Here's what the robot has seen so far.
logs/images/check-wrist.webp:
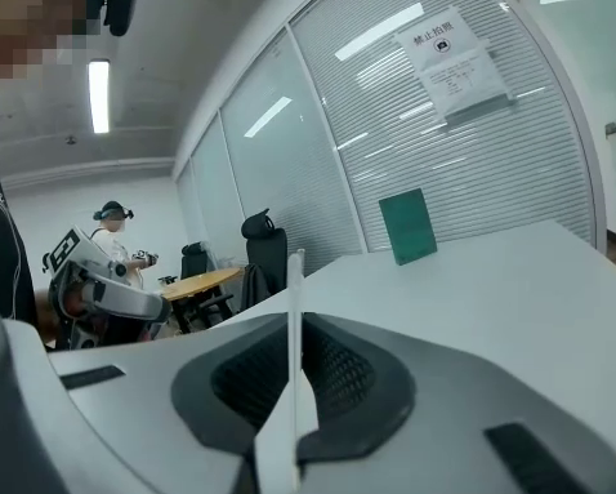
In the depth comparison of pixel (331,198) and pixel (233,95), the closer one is pixel (331,198).
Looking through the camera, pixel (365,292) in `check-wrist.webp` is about 0.62 meters away.
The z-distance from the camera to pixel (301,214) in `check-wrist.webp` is 1.32 meters.
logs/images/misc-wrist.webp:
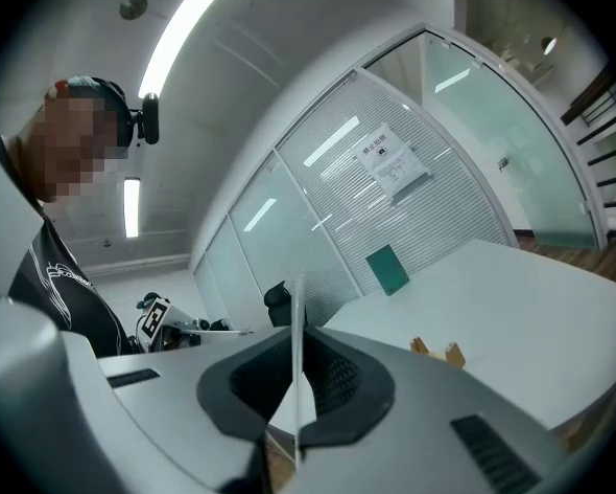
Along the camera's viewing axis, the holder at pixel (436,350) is 0.27 meters out.
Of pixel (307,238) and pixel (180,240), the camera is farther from pixel (180,240).
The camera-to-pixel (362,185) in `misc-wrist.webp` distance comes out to 1.10 meters.
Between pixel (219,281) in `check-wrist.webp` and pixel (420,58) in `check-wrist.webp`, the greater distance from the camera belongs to pixel (219,281) in `check-wrist.webp`.
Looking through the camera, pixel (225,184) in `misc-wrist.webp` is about 2.08 meters away.
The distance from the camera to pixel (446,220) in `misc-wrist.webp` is 0.82 meters.
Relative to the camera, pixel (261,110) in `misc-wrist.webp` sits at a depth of 1.59 meters.
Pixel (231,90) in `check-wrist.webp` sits 1.43 meters from the camera.
